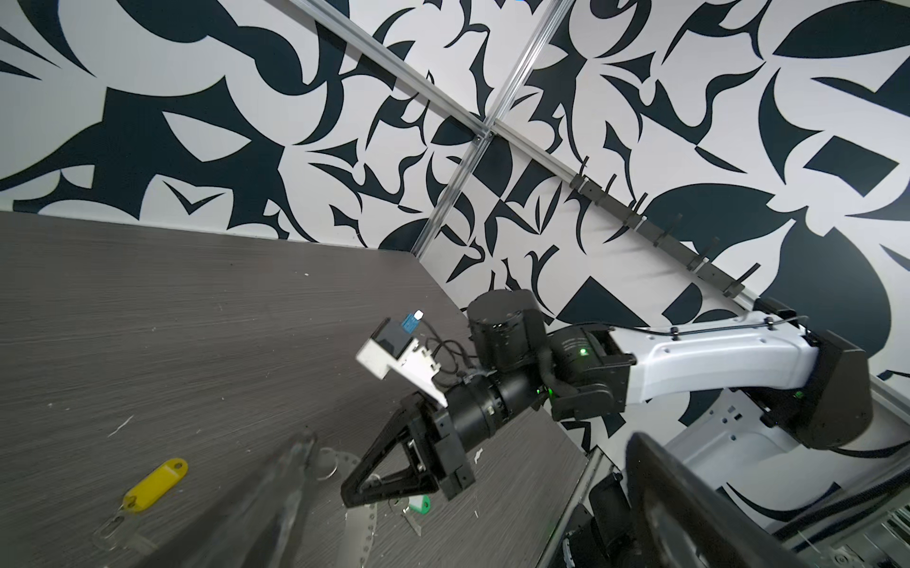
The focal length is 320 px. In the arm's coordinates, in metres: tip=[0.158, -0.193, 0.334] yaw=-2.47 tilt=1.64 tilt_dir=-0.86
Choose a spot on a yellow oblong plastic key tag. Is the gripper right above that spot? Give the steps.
Yellow oblong plastic key tag: pixel (140, 498)
Where the gripper would land: below the picture
Gap right in the picture ≈ -0.137 m
Gap up in the picture ≈ 0.125 m
Picture right, in the arm's axes = (cos(yaw), sin(yaw)) = (cos(-2.47), sin(-2.47)) = (-0.783, -0.622)
Picture up, in the arm's axes = (-sin(yaw), cos(yaw)) = (0.622, -0.783)
Move = gap right × picture right + gap up × picture up = -0.137 × (-0.783, -0.622) + 0.125 × (0.622, -0.783) = (0.185, -0.013) m
Goal = tip + move = (0.158, -0.193) + (0.185, -0.013) = (0.343, -0.206) m
Length of the move = √(0.185² + (-0.013)²) = 0.185 m
Lined up (within 0.02 m)? 0.185 ≥ 0.02, so no
